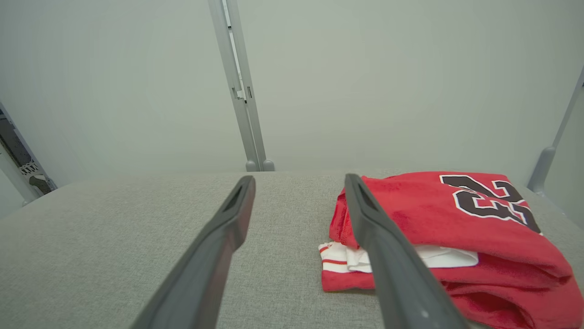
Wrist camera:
1. At what distance from the camera does the jersey seen at column 438, row 228 appear? I need it in mm. Digits only.
210
